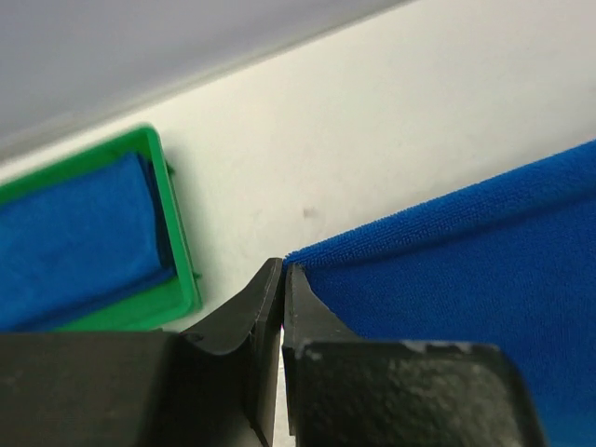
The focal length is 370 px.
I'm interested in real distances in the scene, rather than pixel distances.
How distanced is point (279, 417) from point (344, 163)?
398mm

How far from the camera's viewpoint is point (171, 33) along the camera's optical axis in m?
0.509

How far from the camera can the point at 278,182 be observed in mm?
447

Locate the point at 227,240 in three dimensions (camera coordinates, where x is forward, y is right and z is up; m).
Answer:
(0.431, -0.080, -0.015)

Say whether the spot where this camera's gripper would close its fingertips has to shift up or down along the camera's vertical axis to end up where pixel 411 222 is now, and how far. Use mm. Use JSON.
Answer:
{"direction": "up", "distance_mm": 19}

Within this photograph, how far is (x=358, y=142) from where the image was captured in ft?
1.465

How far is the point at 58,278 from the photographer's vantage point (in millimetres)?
402

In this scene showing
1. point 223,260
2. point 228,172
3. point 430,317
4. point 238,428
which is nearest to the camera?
point 238,428

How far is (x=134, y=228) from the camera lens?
0.408 metres

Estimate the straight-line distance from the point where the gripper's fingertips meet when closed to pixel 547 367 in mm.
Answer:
128

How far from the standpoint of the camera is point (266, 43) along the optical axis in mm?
542

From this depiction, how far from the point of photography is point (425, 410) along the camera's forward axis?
0.097 ft

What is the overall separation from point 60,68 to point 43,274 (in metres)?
0.297

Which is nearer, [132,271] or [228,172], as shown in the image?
[132,271]

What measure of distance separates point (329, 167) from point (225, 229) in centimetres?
14.4

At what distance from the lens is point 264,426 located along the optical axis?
8.1 cm

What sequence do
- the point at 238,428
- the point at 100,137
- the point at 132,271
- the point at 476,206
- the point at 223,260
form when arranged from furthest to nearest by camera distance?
1. the point at 100,137
2. the point at 223,260
3. the point at 132,271
4. the point at 476,206
5. the point at 238,428

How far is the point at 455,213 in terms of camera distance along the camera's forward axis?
0.443 feet

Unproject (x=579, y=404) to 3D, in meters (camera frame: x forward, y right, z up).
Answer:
(0.171, 0.134, -0.083)

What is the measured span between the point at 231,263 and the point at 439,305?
0.299 metres

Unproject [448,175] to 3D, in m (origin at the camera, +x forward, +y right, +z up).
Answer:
(0.413, 0.173, 0.059)

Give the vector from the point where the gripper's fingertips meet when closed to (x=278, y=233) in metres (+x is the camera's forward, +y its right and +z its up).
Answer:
(0.274, -0.015, 0.011)

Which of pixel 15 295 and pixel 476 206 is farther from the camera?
pixel 15 295

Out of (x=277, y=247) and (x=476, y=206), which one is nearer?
(x=476, y=206)

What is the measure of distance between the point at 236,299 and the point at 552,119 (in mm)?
466

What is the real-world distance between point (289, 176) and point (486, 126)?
0.787 ft

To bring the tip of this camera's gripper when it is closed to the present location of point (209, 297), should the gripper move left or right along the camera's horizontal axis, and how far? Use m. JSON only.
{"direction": "left", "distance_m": 0.092}
